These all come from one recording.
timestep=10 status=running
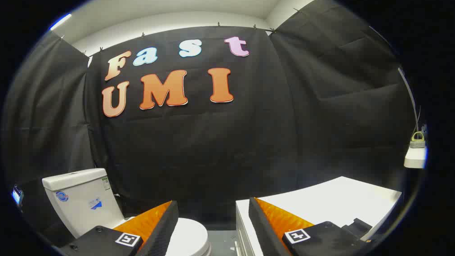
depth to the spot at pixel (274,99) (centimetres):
114.4
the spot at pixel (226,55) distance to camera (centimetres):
117.1
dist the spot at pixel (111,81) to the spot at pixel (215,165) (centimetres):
142.1
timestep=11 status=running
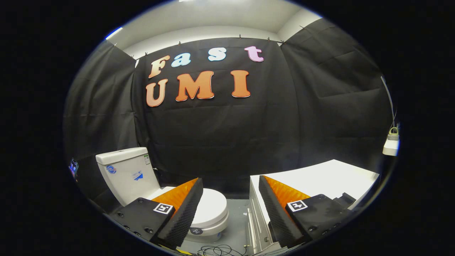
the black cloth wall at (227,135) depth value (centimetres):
108.7
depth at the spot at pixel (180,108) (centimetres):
110.1
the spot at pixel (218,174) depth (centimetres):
112.0
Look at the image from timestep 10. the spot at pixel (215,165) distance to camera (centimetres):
106.1
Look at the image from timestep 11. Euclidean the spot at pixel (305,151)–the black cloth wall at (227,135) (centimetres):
86.8
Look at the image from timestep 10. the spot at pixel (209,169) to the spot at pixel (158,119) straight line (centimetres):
60.7
